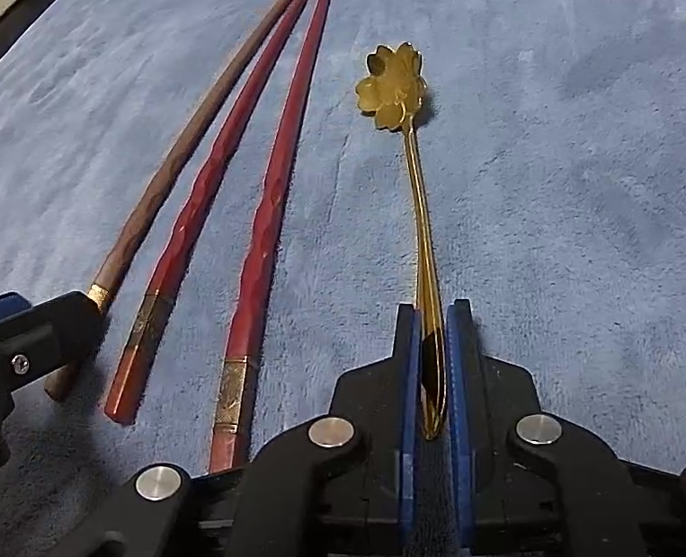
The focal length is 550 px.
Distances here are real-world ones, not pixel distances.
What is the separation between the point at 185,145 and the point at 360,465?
15.4 centimetres

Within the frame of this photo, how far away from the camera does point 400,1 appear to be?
0.698 ft

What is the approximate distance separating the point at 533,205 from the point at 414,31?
0.098m

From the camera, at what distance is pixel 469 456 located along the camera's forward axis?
79 millimetres

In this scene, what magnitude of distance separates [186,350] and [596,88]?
143mm

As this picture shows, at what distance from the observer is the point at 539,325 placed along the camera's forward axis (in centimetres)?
12.0

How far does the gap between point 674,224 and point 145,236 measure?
0.528ft

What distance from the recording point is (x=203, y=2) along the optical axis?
28.0 centimetres

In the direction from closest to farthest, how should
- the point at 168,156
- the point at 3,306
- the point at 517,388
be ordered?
the point at 517,388 → the point at 3,306 → the point at 168,156

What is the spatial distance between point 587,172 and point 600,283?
0.034m

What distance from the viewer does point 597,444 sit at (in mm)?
74

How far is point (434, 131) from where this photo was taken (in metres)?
0.164

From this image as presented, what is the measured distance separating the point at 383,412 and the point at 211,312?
0.256 ft

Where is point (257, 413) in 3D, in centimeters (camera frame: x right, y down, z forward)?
(-2.1, 3.3, 13.4)

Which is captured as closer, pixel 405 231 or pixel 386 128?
pixel 405 231

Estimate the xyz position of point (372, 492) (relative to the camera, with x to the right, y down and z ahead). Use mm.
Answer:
(3, 31, 75)

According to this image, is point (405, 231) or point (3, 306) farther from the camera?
point (3, 306)

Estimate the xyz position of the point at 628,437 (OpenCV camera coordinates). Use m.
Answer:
(0.056, 0.035, 0.100)

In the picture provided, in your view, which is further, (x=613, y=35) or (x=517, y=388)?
(x=613, y=35)

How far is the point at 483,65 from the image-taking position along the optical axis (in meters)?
0.173

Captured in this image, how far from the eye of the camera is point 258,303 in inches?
5.80

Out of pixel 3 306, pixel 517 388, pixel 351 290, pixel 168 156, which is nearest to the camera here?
pixel 517 388

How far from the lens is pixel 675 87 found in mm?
139
